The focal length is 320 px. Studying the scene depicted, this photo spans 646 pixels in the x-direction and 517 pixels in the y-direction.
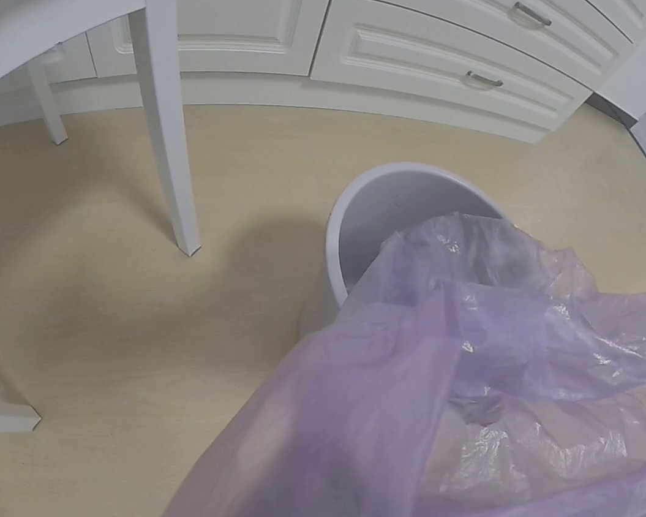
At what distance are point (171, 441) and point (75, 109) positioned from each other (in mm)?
639

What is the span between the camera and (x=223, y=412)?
14.45 inches

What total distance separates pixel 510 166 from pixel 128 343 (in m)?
0.966

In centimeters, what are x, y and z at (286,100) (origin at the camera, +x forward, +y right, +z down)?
(63.8, -7.6, -33.8)

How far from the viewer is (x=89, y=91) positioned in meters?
0.483

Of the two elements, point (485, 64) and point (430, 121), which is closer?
point (485, 64)

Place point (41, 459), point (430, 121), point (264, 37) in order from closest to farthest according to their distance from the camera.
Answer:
point (41, 459), point (264, 37), point (430, 121)

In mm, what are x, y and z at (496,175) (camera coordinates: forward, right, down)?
(757, 449, -220)

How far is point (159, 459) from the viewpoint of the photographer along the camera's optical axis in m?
0.318

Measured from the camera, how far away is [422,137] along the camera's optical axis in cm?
73.3

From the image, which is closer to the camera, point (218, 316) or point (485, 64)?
point (218, 316)

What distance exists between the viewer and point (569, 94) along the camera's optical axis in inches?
27.39

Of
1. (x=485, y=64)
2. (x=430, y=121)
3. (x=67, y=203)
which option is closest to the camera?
(x=67, y=203)

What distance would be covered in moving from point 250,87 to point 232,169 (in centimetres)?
19.3

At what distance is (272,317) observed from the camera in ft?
1.446

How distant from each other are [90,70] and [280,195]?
422 mm

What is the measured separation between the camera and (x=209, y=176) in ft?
1.721

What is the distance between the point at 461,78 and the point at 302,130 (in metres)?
0.384

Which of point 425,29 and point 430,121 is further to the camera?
point 430,121

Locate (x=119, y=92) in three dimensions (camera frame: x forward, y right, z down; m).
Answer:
(0.512, -0.388, -0.328)

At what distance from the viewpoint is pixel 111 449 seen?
1.001 ft

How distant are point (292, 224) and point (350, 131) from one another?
0.948 feet

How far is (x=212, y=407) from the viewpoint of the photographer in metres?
0.366
